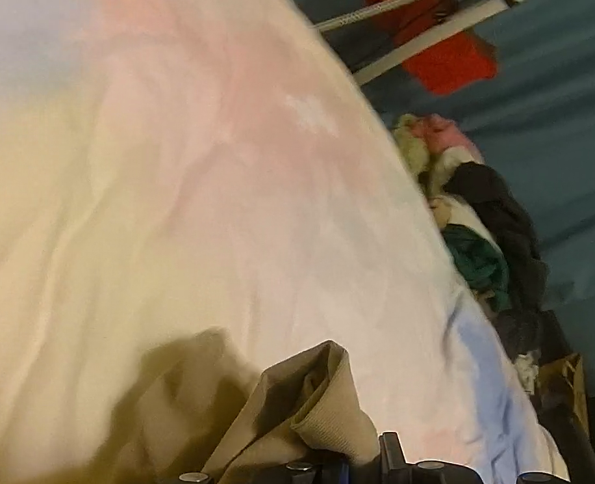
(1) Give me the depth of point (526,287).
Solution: The camera is 129.3 centimetres from point (526,287).
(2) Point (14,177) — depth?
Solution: Around 18.4 centimetres.
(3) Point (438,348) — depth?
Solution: It's roughly 46.2 centimetres from the lens.
